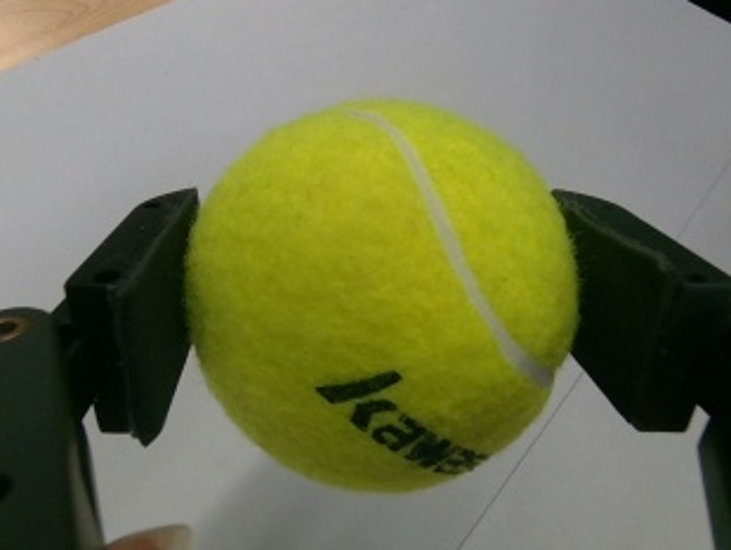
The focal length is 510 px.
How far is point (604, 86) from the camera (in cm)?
31.8
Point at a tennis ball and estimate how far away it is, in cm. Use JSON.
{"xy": [383, 265], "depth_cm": 7.3}
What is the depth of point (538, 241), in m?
0.081
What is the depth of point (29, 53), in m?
0.301
